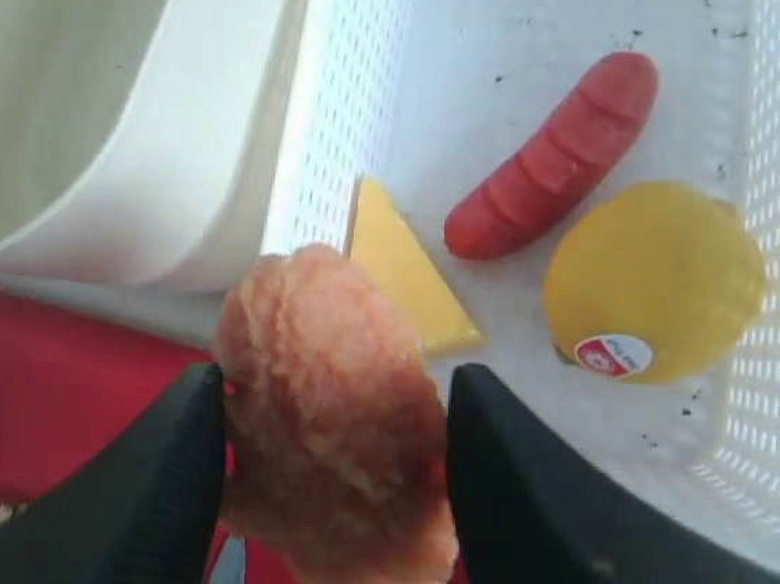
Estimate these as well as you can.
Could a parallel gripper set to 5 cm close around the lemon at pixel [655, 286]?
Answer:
nope
